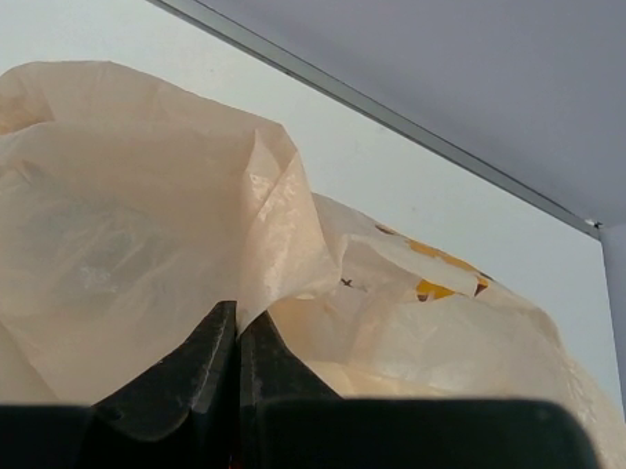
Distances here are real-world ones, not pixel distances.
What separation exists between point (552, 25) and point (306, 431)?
0.609m

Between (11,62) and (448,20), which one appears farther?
(448,20)

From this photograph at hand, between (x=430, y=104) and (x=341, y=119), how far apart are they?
13.3 centimetres

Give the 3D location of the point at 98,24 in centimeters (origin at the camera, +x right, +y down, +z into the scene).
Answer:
(-18.6, -18.3, 45.6)

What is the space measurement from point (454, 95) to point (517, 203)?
0.218 meters

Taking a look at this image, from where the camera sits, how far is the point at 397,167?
25.49 inches

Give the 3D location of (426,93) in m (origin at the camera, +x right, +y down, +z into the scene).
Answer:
(0.133, -0.167, 0.657)

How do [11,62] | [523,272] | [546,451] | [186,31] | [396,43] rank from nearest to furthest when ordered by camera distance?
[546,451], [11,62], [186,31], [396,43], [523,272]

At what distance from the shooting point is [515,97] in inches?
25.83

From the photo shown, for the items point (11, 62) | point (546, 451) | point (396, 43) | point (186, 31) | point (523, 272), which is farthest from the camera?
point (523, 272)

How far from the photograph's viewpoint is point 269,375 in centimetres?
9.0

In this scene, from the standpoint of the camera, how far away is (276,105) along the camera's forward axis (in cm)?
55.7

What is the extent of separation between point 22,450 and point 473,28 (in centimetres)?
59.9

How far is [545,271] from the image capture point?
78.8 centimetres

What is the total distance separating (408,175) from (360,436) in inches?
25.14

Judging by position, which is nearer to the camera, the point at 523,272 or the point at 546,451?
the point at 546,451

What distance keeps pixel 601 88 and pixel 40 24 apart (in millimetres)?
582

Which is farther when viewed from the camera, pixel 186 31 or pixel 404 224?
pixel 404 224

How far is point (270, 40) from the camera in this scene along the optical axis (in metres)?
0.581

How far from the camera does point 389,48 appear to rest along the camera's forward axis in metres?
0.591

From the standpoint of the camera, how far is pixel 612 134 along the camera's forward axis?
714 millimetres

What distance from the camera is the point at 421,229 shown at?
64.2 cm

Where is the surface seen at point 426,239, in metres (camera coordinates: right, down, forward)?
(0.131, 0.006, 0.643)
